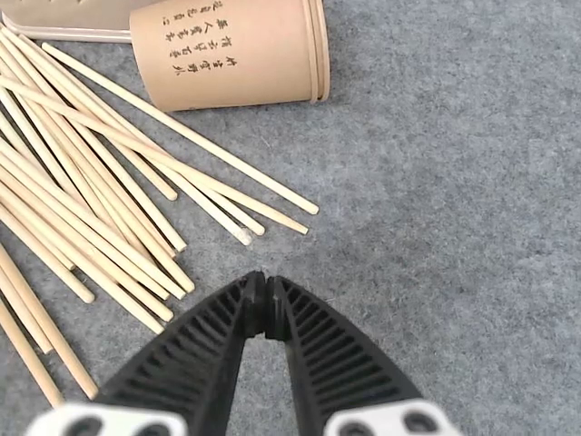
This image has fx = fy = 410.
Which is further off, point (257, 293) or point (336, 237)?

point (336, 237)

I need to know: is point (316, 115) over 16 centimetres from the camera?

yes

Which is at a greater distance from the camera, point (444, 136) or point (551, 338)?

point (444, 136)

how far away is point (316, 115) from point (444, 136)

~8.0 centimetres

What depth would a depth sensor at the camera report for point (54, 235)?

~20.9 centimetres

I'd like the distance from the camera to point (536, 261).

~23.4 centimetres

